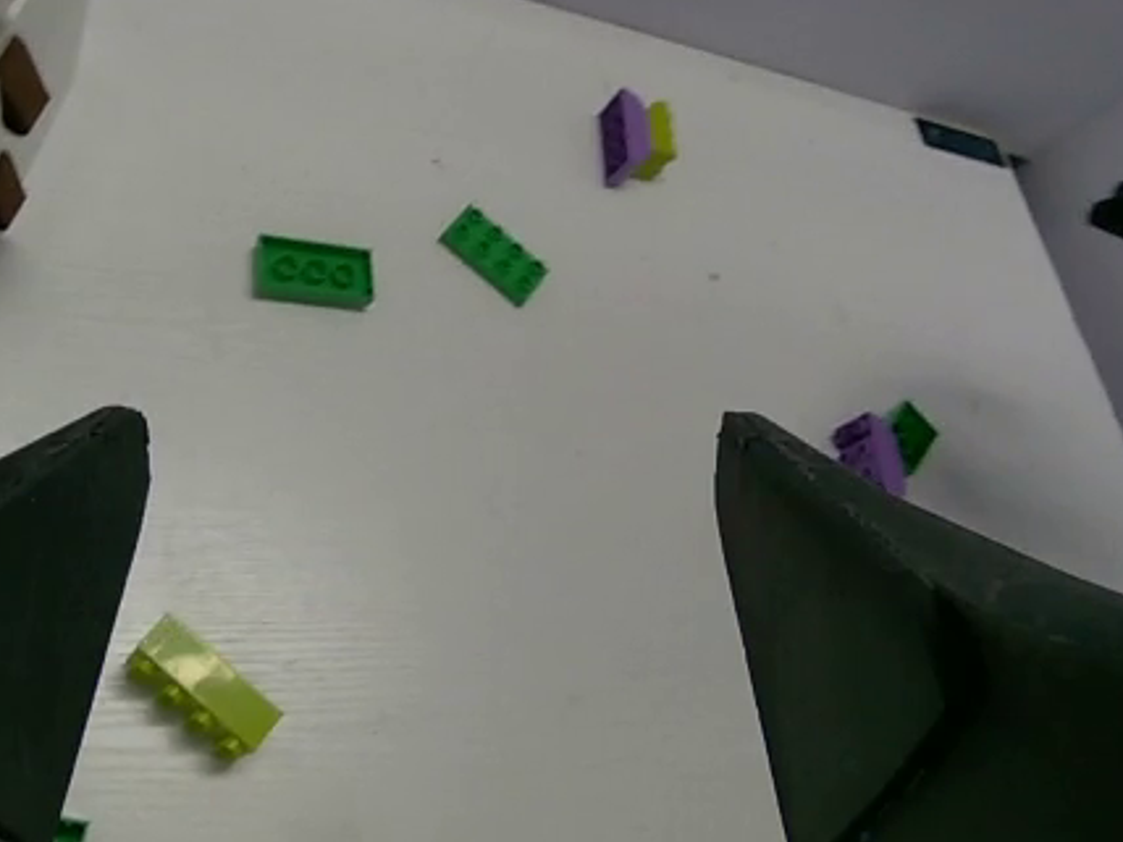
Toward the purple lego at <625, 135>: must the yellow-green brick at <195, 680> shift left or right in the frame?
right
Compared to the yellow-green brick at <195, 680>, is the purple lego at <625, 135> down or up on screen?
up
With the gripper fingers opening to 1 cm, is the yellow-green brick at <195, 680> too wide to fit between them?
yes
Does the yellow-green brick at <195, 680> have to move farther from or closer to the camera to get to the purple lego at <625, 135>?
farther
